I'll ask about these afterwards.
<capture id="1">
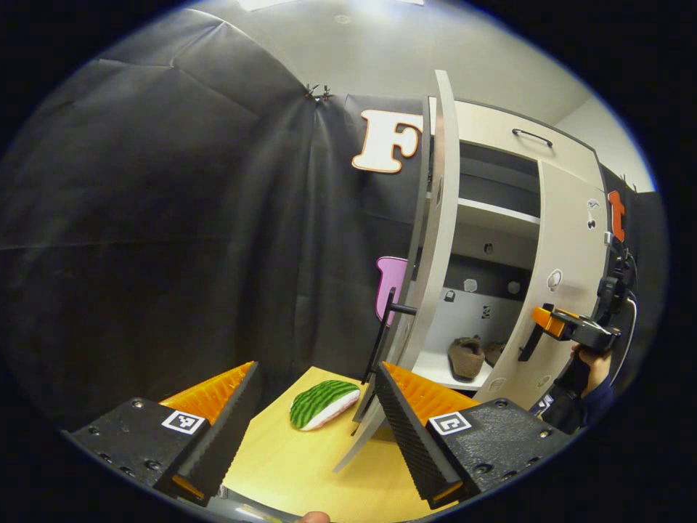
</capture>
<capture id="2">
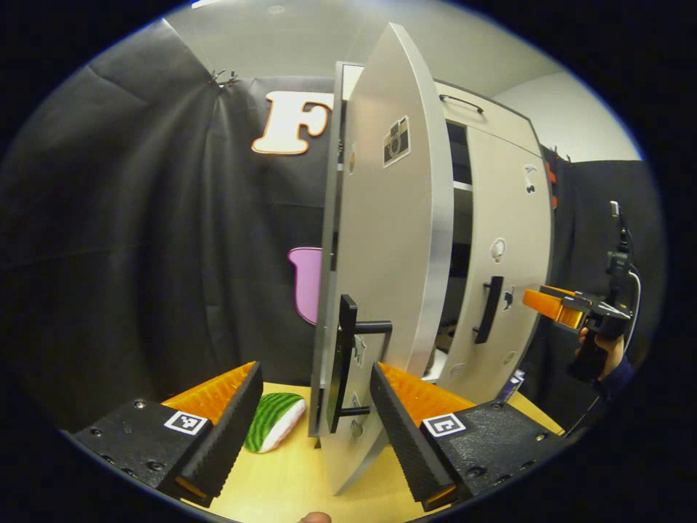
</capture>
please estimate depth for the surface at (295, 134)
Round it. Around 69 centimetres
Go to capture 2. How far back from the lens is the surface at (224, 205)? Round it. Around 67 centimetres
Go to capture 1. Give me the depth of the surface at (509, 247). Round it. Around 60 centimetres
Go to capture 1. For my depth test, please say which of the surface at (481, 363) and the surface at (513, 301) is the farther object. The surface at (513, 301)
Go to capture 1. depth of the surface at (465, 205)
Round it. Around 45 centimetres
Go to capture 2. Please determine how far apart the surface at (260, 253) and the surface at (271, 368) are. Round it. Around 51 centimetres
